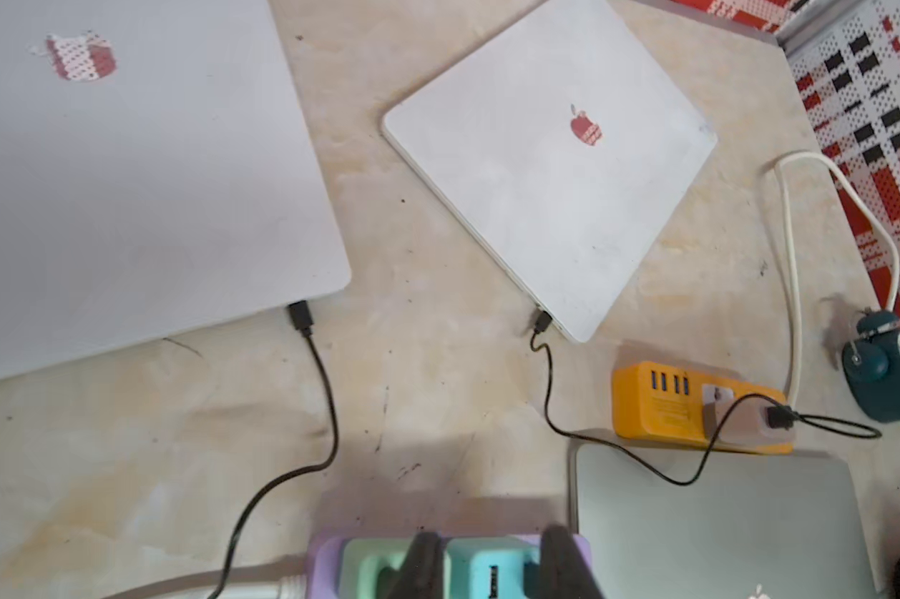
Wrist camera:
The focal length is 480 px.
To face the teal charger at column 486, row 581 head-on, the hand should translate 0mm to the right and 121mm down.
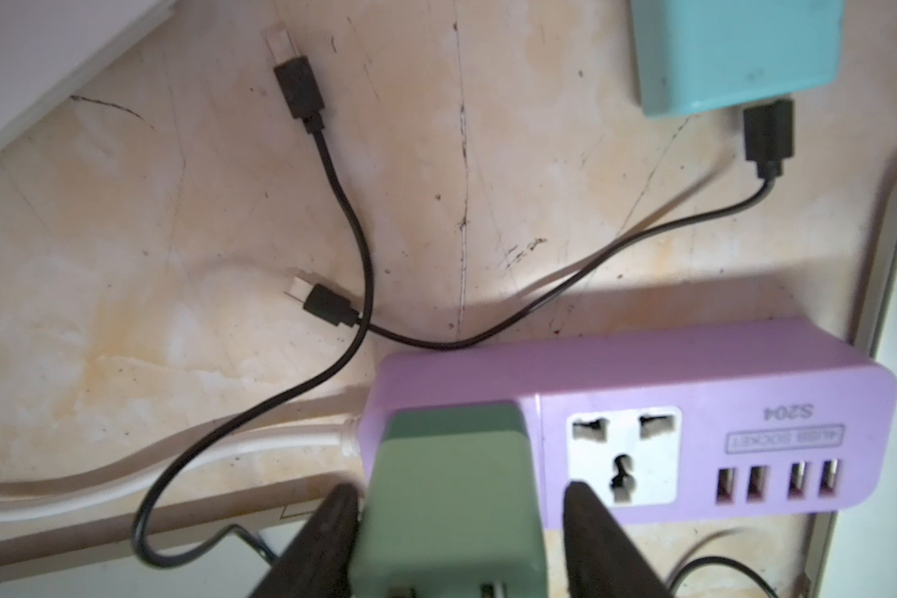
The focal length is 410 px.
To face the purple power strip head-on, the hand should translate 69mm to the right and 8mm up.
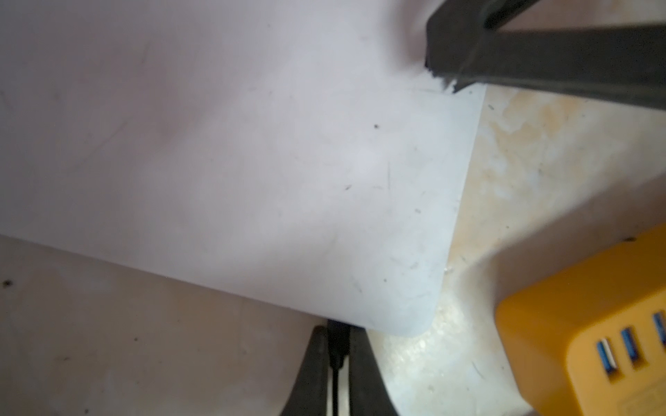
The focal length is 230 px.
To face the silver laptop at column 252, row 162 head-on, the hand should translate 30mm to the left and 63mm up.
